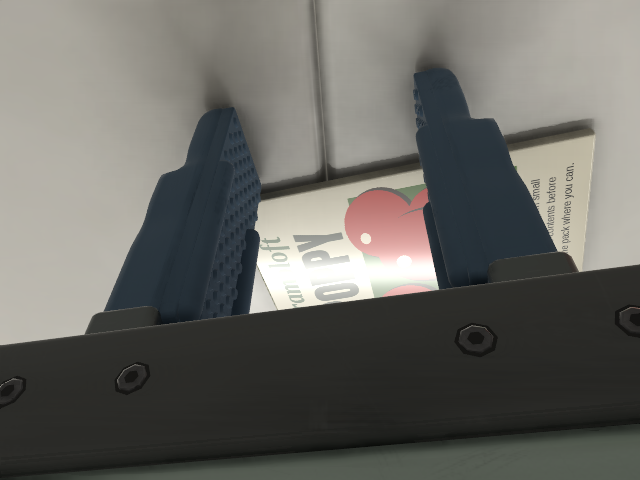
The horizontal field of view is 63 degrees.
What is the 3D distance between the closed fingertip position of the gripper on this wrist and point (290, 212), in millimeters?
30

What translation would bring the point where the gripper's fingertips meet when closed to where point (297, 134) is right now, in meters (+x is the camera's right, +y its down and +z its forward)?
(-0.010, 0.000, 0.002)

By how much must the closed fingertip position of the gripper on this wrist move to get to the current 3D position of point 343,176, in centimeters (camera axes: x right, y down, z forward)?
(0.4, 1.1, 1.1)

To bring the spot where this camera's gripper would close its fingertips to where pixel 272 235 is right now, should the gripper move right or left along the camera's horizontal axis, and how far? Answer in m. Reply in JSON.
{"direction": "left", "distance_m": 0.019}

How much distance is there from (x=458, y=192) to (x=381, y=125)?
0.191 feet

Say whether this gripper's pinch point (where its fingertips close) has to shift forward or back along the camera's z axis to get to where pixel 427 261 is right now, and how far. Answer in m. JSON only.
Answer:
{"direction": "forward", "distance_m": 0.029}

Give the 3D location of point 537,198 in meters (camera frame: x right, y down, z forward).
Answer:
(0.067, -0.013, 0.161)

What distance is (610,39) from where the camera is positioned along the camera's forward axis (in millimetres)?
133

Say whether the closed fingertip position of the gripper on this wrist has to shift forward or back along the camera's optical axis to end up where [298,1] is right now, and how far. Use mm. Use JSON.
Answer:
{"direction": "back", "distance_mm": 22}

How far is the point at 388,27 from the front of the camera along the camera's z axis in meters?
0.132

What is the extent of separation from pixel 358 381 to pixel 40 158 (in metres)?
0.140

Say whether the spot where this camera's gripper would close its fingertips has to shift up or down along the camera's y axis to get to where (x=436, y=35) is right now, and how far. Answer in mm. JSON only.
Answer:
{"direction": "up", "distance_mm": 21}

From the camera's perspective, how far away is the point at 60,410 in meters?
0.066

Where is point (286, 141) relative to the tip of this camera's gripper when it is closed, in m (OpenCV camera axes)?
(-0.013, 0.002, 0.004)

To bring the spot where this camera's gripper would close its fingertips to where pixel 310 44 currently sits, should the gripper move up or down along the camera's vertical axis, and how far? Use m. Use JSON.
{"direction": "up", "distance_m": 0.020}

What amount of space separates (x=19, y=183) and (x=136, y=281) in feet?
0.317

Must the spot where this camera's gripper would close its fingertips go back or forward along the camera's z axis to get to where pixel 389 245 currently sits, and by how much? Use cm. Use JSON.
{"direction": "forward", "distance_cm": 2.4}

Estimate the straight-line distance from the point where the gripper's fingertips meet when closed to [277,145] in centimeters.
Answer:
1.7

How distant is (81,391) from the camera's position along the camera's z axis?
0.221 ft

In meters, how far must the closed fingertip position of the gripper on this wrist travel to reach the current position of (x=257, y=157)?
0.024
